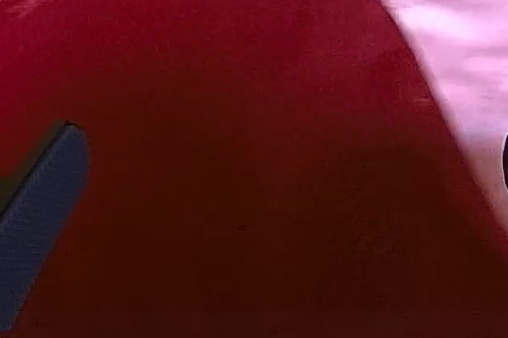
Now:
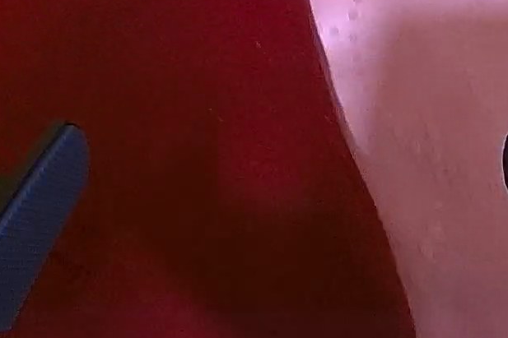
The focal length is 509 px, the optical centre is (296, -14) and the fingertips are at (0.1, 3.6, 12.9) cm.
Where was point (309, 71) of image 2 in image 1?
[435, 169]
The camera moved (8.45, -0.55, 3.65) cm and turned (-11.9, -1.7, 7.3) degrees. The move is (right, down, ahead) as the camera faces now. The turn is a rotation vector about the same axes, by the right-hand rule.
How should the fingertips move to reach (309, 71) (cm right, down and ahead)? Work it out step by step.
Match in image 1: (435, 169)
Lens distortion: too large to triangulate
Depth by eye ≈ 19.1 cm
Right of the camera = (x − centre x) × depth ÷ focal length = (309 − 296) × 19.1 ÷ 509 = 0.5 cm
Down from the camera = (y − centre y) × depth ÷ focal length = (71 − (-14)) × 19.1 ÷ 509 = 3.2 cm
From the fingertips = (right, down, depth) − fingertips = (0.5, 3.2, 19.1) − (0.1, 3.6, 12.9) = (0.4, -0.4, 6.2) cm
Between the fingers? no
